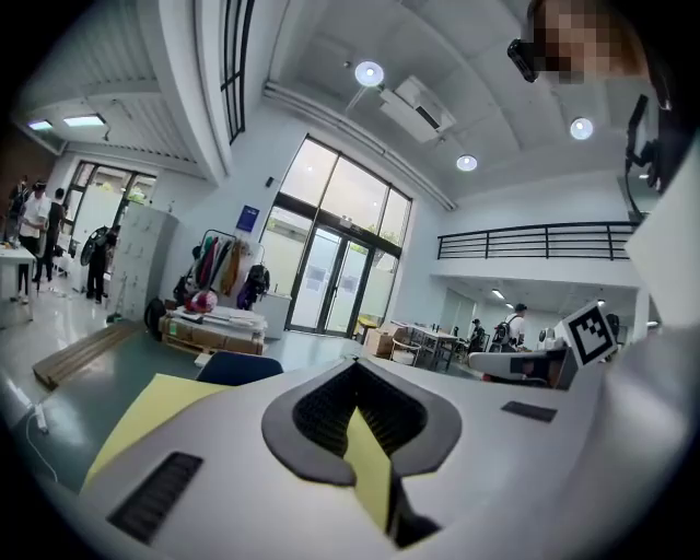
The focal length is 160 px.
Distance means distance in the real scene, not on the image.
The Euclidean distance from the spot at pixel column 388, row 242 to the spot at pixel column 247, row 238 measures 3.47m.
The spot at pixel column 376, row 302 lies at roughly 4.46m from the camera.
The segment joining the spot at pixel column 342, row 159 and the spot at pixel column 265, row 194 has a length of 2.31m.
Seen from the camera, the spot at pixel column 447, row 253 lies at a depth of 4.82m.
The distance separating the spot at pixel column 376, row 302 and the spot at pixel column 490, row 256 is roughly 3.41m.
